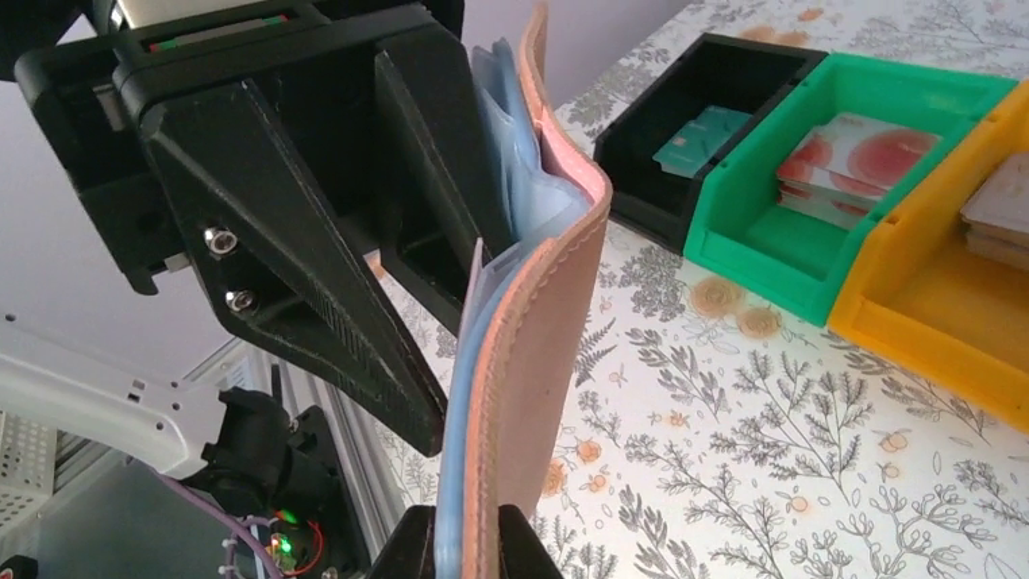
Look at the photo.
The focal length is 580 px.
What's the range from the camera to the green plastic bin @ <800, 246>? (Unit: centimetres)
45.3
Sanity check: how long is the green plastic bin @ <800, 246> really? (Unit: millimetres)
187
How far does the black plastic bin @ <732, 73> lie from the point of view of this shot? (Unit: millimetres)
514
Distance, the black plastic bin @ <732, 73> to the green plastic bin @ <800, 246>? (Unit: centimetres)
17.6
